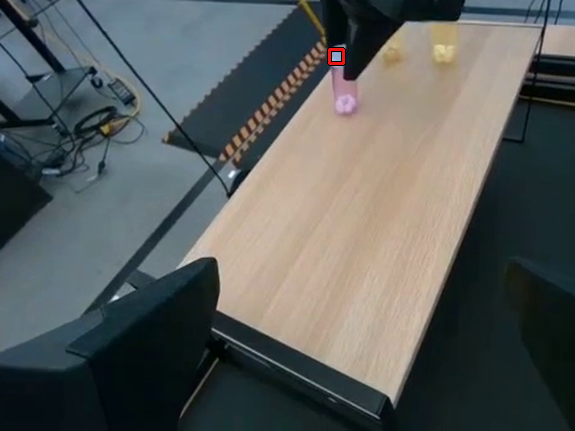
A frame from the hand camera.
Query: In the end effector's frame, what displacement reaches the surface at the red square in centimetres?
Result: left: 0.2, up: 6.4 and forward: 27.4
